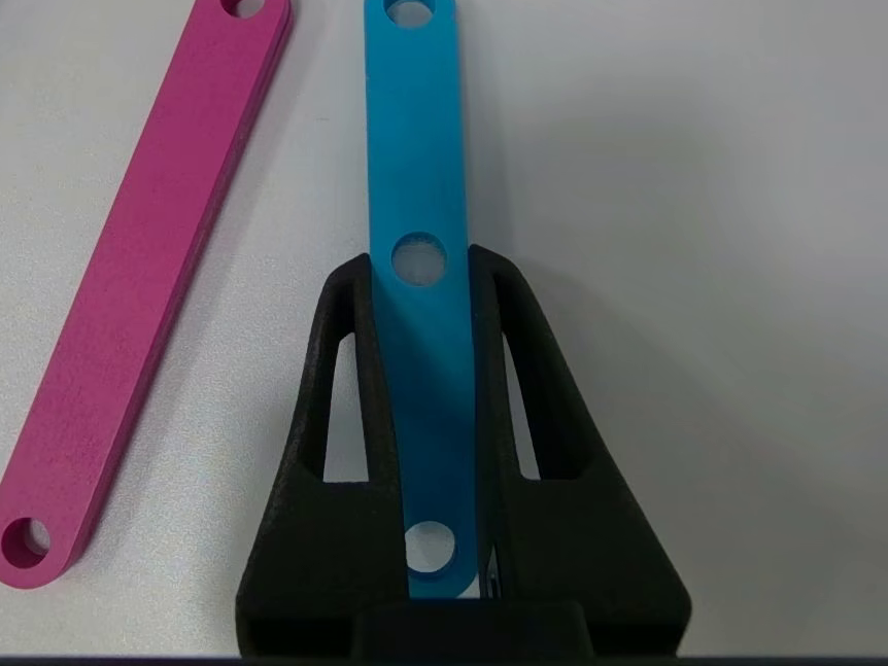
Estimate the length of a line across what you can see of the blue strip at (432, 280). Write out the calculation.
Actual size ≈ 1.8 cm
Edge pixels: (372, 284), (467, 279)
Size in the image = √((467 - 372)² + (284 - 279)²) = 95 px
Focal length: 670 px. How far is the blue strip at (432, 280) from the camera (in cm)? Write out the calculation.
Distance = focal length · actual size / size in the image = 670 · 1.8 / 95 = 12.7 cm
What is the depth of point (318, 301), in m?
0.134
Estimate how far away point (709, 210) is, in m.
0.134
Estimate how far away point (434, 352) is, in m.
0.122
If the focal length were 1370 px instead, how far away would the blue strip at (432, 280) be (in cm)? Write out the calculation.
Distance = focal length · actual size / size in the image = 1370 · 1.8 / 95 = 26.0 cm
